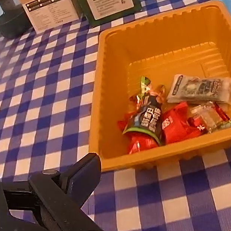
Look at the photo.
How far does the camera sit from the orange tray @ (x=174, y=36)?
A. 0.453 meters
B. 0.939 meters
A
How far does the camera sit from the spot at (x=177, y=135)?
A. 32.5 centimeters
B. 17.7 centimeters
A
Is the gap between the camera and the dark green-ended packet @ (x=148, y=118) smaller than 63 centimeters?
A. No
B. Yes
B
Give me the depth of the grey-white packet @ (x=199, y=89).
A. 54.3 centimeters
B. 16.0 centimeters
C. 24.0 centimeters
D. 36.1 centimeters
D
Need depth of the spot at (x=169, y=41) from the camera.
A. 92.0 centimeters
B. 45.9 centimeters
B
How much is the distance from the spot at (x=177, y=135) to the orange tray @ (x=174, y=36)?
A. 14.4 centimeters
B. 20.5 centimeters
B
